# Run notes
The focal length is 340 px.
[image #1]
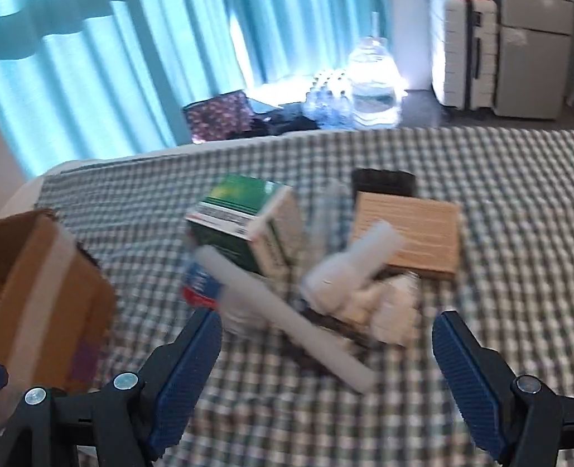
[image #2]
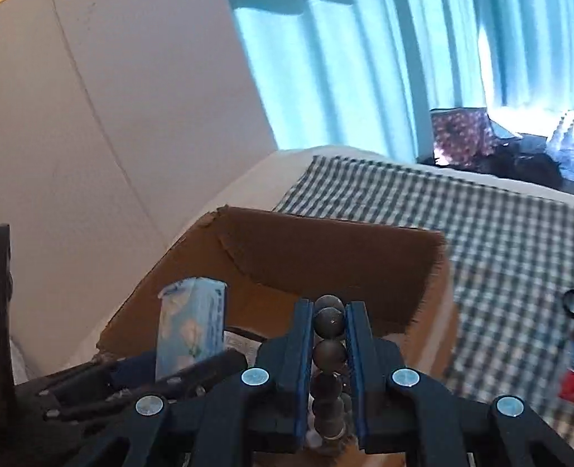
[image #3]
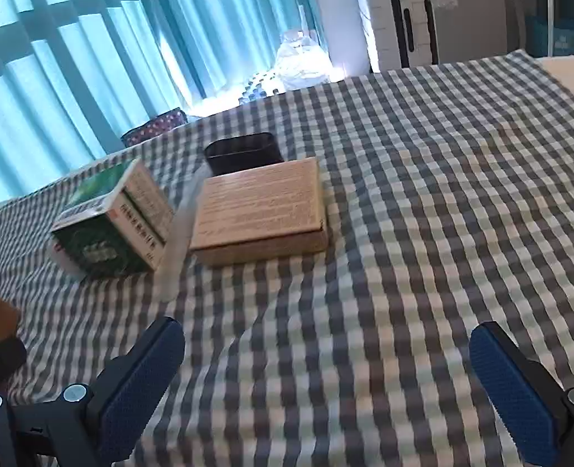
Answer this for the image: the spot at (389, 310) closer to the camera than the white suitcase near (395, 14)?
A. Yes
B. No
A. Yes
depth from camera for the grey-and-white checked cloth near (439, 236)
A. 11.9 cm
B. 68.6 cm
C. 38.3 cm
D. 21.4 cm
D. 21.4 cm
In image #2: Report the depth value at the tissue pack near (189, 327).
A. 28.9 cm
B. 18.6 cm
B. 18.6 cm
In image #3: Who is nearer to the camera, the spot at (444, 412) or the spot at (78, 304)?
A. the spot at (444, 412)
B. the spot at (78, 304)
A. the spot at (444, 412)
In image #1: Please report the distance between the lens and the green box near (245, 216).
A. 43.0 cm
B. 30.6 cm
B. 30.6 cm
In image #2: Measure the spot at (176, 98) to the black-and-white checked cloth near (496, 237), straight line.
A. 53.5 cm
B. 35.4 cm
A. 53.5 cm
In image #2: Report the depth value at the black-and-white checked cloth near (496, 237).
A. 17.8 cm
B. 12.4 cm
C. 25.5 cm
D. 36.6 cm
D. 36.6 cm
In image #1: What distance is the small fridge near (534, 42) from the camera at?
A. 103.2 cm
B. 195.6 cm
A. 103.2 cm
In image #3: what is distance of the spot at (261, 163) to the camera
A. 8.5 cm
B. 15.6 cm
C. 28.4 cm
C. 28.4 cm
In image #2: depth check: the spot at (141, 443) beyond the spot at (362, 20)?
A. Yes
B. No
B. No
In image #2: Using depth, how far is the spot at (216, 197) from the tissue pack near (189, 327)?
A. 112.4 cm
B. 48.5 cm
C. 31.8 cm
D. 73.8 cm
B. 48.5 cm
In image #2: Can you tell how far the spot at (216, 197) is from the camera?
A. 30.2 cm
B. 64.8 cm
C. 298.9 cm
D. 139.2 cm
B. 64.8 cm
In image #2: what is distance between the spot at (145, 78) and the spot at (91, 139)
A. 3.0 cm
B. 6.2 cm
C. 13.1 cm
C. 13.1 cm
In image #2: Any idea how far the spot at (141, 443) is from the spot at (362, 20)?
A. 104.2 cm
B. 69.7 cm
A. 104.2 cm
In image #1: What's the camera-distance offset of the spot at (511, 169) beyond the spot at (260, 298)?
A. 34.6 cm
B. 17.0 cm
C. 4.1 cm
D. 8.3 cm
D. 8.3 cm
